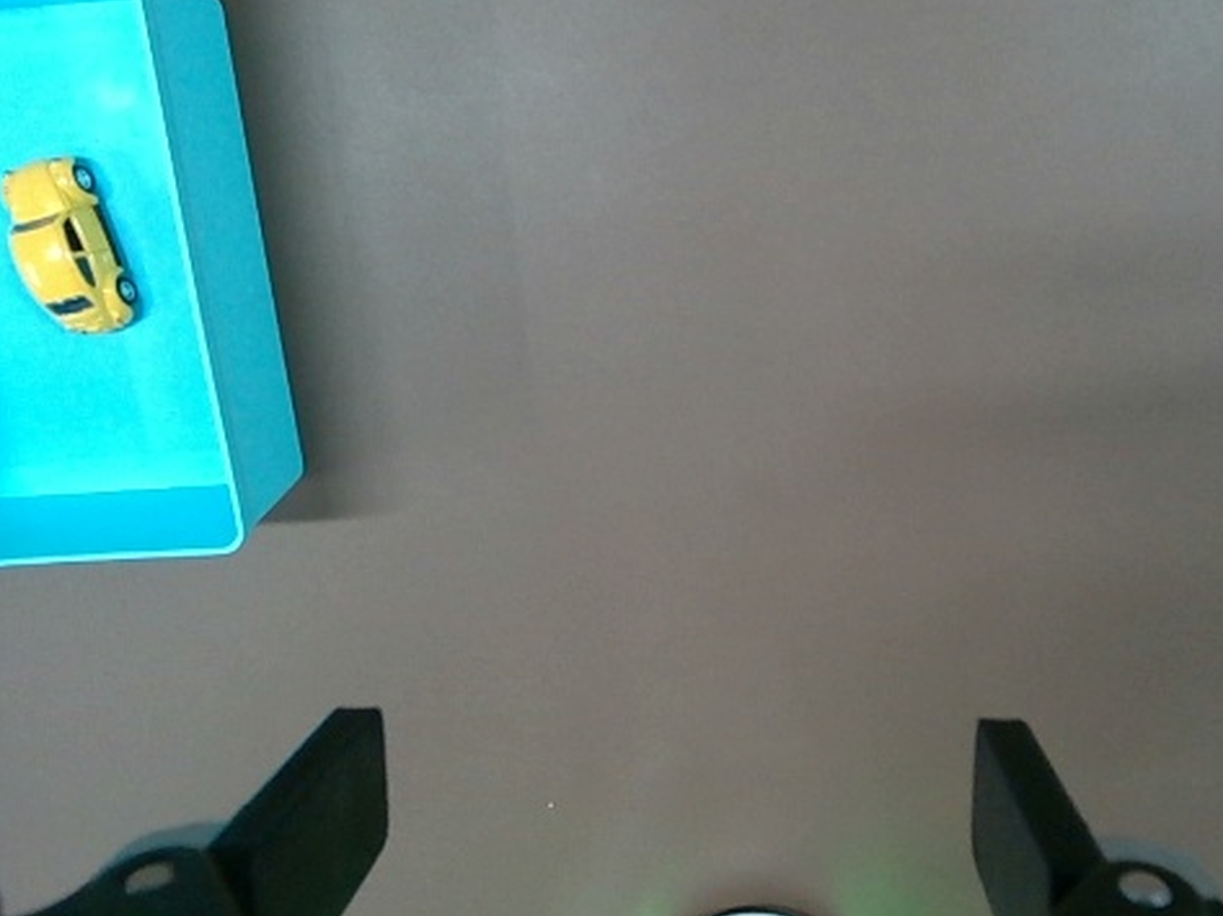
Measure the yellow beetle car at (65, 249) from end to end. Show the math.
Actual span ≈ 10.2 cm
Edge pixels: (33, 164), (97, 331)
Apparent span = sqrt((97 - 33)^2 + (331 - 164)^2) = 179 px
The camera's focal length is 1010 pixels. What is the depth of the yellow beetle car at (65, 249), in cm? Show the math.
Depth = focal length * actual span / apparent span = 1010 * 10.2 / 179 = 57.6 cm
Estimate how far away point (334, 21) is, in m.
0.585
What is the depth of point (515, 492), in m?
0.650
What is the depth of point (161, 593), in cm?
67.0
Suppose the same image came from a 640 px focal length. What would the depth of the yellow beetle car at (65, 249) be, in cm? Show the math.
Depth = focal length * actual span / apparent span = 640 * 10.2 / 179 = 36.5 cm
